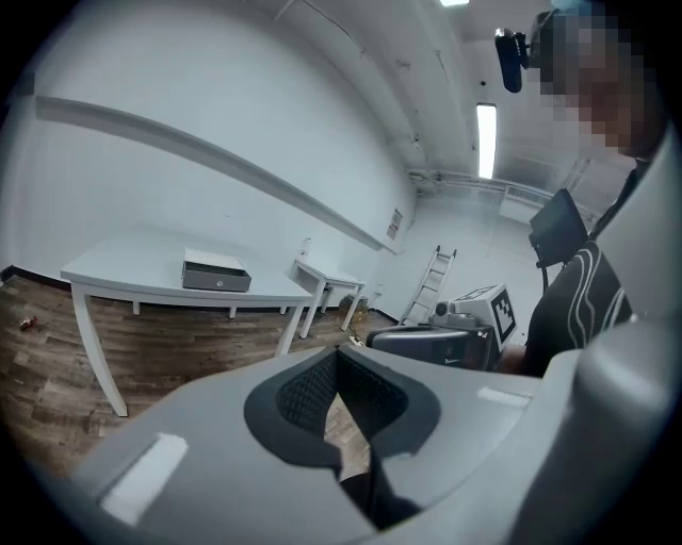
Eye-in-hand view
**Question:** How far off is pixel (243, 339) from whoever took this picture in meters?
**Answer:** 1.24

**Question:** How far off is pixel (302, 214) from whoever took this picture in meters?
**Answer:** 1.72

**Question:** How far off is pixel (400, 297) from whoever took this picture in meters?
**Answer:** 3.29

